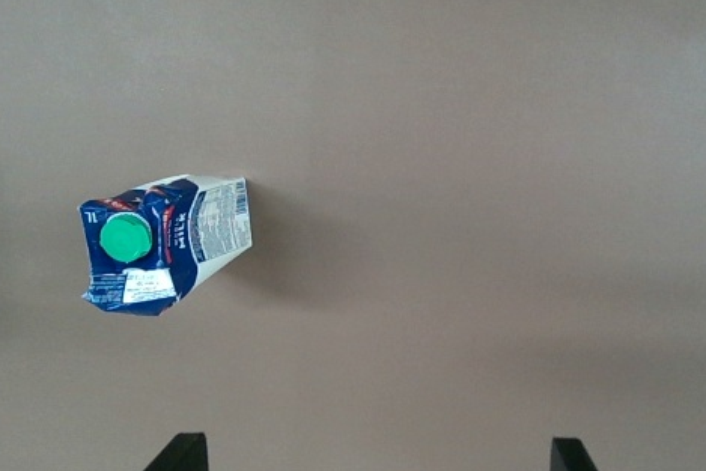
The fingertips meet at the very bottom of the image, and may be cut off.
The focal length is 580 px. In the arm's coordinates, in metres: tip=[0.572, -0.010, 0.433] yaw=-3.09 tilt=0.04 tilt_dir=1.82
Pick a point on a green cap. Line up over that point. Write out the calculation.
Green cap: pixel (127, 233)
Spot straight below the gripper: (405, 233)
Error right in the picture ≈ -0.182 m
Error up in the picture ≈ 0.031 m
Picture right, in the arm's axes = (cos(yaw), sin(yaw)) = (cos(-3.09), sin(-3.09)) = (-0.999, -0.052)
Picture up, in the arm's axes = (-sin(yaw), cos(yaw)) = (0.052, -0.999)
Move = error right × picture right + error up × picture up = -0.182 × (-0.999, -0.052) + 0.031 × (0.052, -0.999) = (0.183, -0.022) m
Target = tip + move = (0.572, -0.010) + (0.183, -0.022) = (0.755, -0.032) m
Distance to move = √(0.183² + (-0.022)²) = 0.184 m
Already lined up (within 0.02 m)? 0.184 ≥ 0.02, so no
